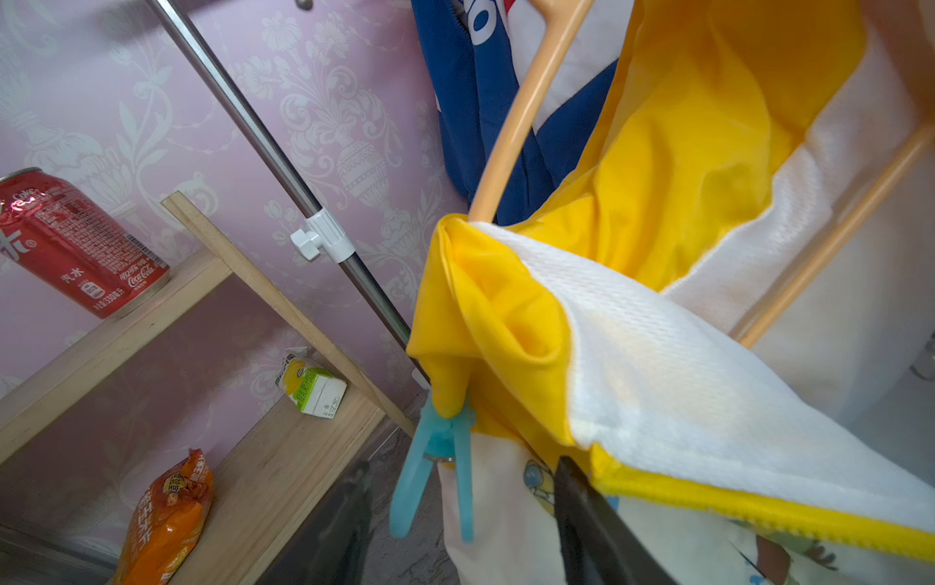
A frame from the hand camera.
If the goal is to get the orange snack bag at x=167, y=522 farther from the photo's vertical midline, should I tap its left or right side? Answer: right
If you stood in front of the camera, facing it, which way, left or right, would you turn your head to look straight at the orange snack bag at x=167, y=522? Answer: right
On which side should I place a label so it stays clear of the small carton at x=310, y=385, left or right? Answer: right
